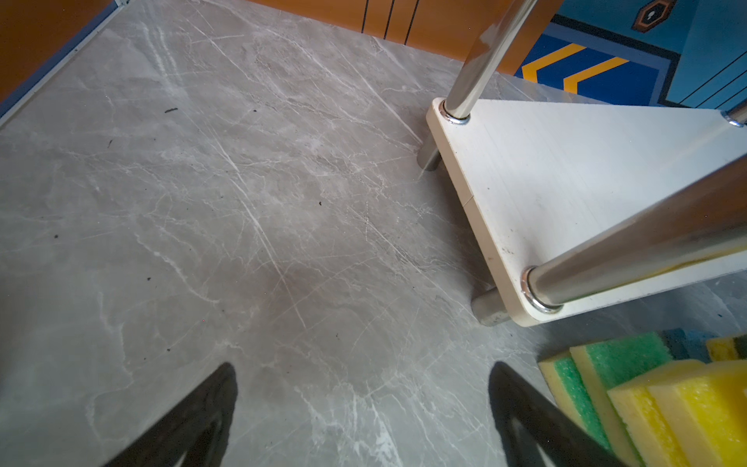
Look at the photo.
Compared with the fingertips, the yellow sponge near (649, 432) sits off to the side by 7 inches to the right.
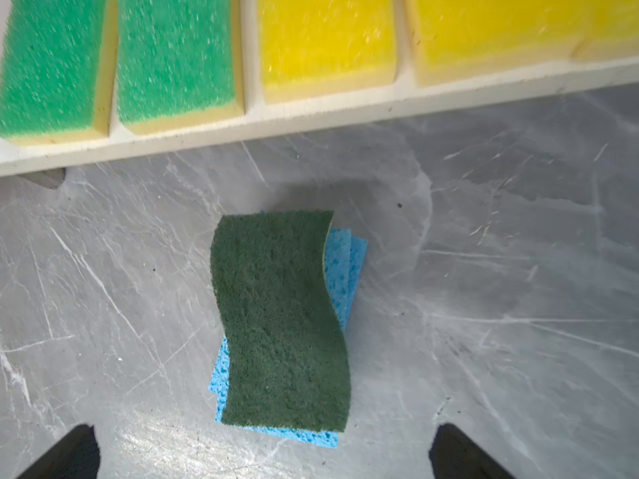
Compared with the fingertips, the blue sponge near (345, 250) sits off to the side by 2 inches to the right.
